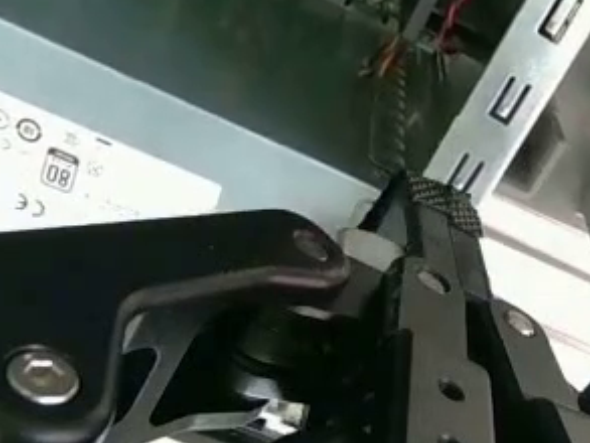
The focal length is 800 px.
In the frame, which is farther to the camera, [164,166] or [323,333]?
[164,166]

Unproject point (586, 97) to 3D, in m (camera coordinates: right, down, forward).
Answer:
(0.131, -0.056, 0.352)

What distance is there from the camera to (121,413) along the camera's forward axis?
0.093 meters

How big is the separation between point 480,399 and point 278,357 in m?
0.030

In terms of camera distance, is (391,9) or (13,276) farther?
(391,9)

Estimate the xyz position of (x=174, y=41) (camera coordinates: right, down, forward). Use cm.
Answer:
(-3.5, -5.2, 24.1)

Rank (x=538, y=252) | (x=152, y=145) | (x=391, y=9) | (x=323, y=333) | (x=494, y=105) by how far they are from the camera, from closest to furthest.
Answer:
(x=323, y=333)
(x=494, y=105)
(x=152, y=145)
(x=391, y=9)
(x=538, y=252)

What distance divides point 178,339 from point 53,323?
0.80 inches

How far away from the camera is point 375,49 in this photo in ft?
1.010

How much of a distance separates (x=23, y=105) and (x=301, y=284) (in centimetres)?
13.8

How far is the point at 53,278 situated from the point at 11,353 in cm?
1.3

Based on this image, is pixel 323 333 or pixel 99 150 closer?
pixel 323 333

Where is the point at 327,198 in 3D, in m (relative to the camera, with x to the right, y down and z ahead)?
(0.009, -0.006, 0.220)

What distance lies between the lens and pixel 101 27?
9.00 inches

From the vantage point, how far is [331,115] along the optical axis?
0.243m

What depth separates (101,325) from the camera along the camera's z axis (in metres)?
0.083

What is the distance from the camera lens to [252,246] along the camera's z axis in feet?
0.351

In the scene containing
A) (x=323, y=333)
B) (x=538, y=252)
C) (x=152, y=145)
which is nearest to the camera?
(x=323, y=333)

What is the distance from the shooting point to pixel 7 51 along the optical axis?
0.211 metres

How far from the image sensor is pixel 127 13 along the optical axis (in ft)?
0.800

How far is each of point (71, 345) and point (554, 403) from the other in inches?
2.31

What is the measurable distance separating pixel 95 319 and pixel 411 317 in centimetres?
4.4

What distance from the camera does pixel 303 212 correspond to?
0.223 meters
